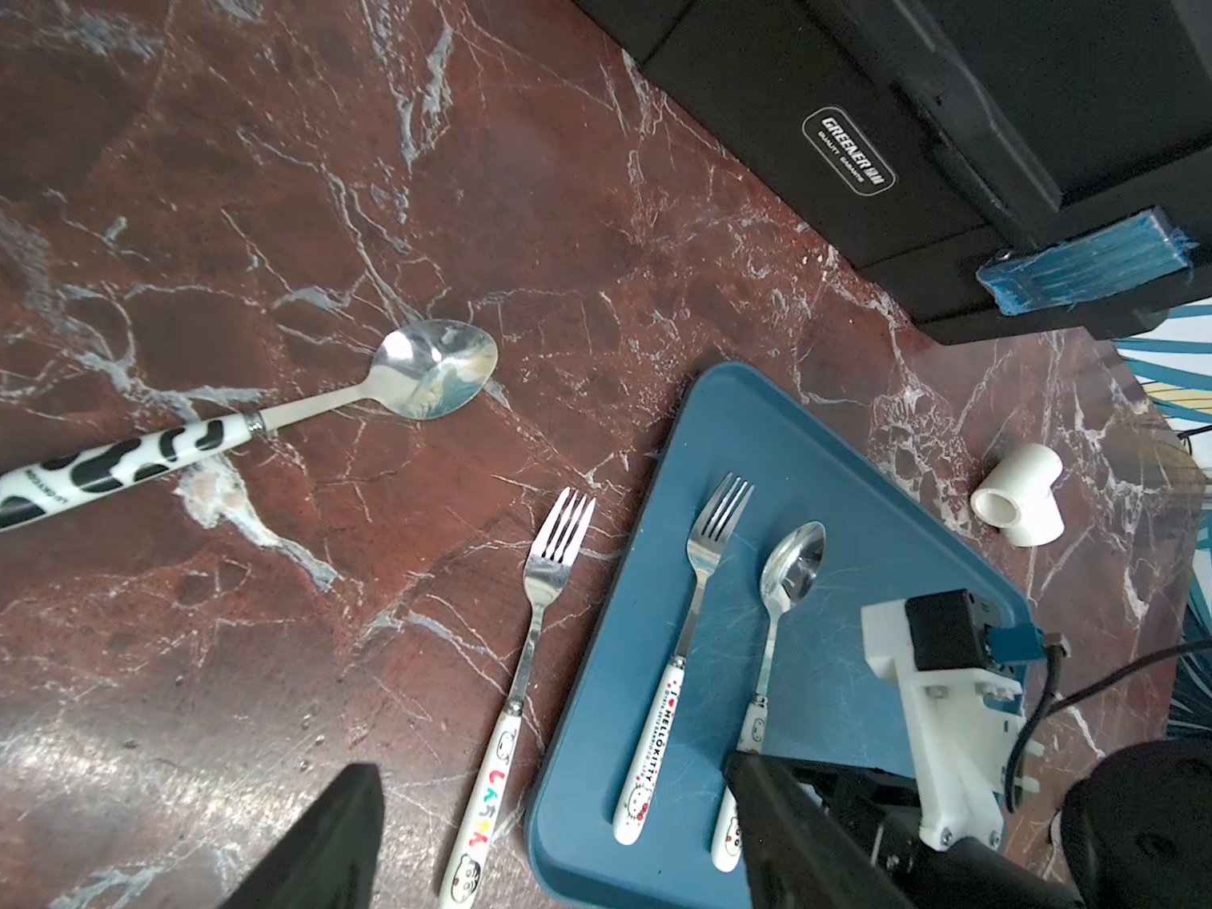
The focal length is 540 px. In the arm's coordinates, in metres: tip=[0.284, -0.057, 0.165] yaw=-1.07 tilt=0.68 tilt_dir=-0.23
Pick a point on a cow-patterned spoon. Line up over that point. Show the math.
Cow-patterned spoon: at (435, 362)
Going straight down, the gripper lands at: (389, 614)
Offset right in the image ≈ 0.011 m
Offset up in the image ≈ 0.095 m
Image right, in the arm's axes = (cos(yaw), sin(yaw)) = (cos(-1.07), sin(-1.07)) = (0.480, -0.877)
Image up, in the arm's axes = (-sin(yaw), cos(yaw)) = (0.877, 0.480)
Move = offset right * image right + offset up * image up = 0.011 * (0.480, -0.877) + 0.095 * (0.877, 0.480) = (0.089, 0.036) m
New position = tip + move = (0.284, -0.057) + (0.089, 0.036) = (0.373, -0.021) m
Length of the move = sqrt(0.089^2 + 0.036^2) = 0.096 m
Lined up before the move (within 0.02 m)? 0.096 >= 0.02, so no
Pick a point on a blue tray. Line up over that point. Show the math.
Blue tray: at (835, 711)
Going straight down, the gripper lands at: (389, 614)
Offset right in the image ≈ 0.266 m
Offset up in the image ≈ -0.080 m
Image right, in the arm's axes = (cos(yaw), sin(yaw)) = (cos(-1.07), sin(-1.07)) = (0.480, -0.877)
Image up, in the arm's axes = (-sin(yaw), cos(yaw)) = (0.877, 0.480)
Move = offset right * image right + offset up * image up = 0.266 * (0.480, -0.877) + (-0.080) * (0.877, 0.480) = (0.058, -0.272) m
New position = tip + move = (0.284, -0.057) + (0.058, -0.272) = (0.342, -0.329) m
Length of the move = sqrt(0.058^2 + (-0.272)^2) = 0.278 m
Lined up before the move (within 0.02 m)? 0.278 >= 0.02, so no
